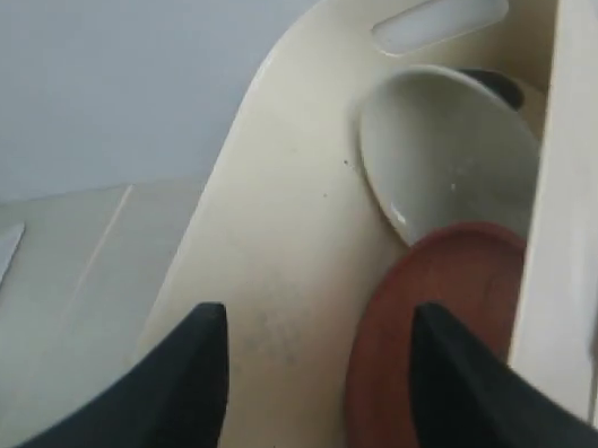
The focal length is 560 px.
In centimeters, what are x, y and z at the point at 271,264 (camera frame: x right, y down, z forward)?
(-1.5, 2.2, 30.3)

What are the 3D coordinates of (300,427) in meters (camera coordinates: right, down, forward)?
(0.001, 0.107, 0.304)

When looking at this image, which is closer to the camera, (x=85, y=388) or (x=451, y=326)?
(x=451, y=326)

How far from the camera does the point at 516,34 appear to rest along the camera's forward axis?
258 millimetres

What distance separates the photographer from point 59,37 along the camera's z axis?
43.3 centimetres

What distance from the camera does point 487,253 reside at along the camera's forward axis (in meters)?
0.27

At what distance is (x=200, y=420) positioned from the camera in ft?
0.32

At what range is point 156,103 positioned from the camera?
1.601 feet

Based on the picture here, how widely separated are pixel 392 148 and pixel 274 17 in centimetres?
10.4

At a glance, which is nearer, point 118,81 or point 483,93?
point 483,93

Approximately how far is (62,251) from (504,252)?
70.0 centimetres

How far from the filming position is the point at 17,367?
2.366 feet

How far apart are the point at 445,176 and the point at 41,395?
525 millimetres

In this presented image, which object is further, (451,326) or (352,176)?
(352,176)

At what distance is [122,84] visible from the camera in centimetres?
47.6

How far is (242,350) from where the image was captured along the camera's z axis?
0.29 meters

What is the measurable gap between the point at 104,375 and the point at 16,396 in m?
0.19

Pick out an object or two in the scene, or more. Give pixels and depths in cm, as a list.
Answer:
- brown wooden plate (464, 277): 28.5 cm
